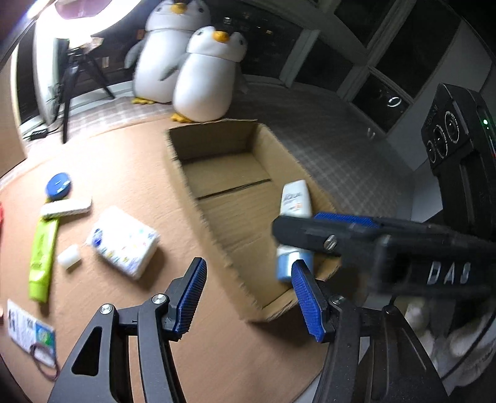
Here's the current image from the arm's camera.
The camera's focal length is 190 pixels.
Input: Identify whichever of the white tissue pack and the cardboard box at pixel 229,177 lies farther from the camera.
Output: cardboard box
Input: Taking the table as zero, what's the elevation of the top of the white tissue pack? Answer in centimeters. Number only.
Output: 3.0
